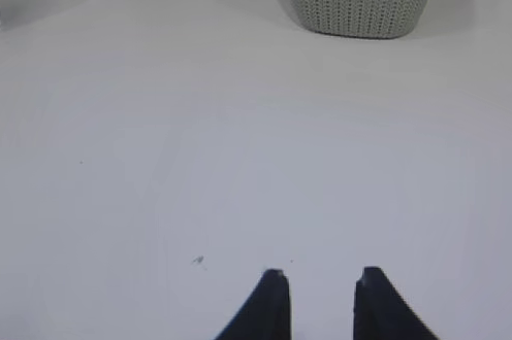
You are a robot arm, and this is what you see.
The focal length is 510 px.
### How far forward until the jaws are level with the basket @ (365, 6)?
About 0.397 m.

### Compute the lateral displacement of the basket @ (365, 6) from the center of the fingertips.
Right 0.050 m.

